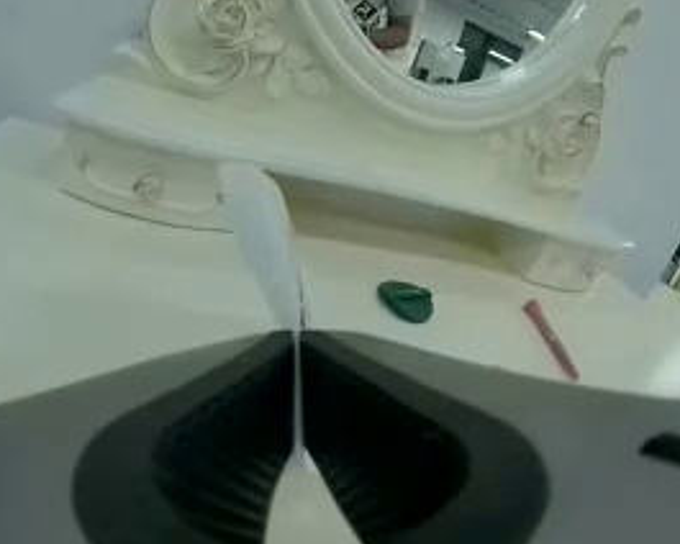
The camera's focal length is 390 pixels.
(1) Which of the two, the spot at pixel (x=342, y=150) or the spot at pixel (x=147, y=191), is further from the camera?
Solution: The spot at pixel (x=342, y=150).
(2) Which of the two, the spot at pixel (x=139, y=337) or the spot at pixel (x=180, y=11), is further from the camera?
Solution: The spot at pixel (x=180, y=11).
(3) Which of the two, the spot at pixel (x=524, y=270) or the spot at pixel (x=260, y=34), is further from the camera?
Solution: The spot at pixel (x=524, y=270).
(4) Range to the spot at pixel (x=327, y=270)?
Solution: 38.3 centimeters.
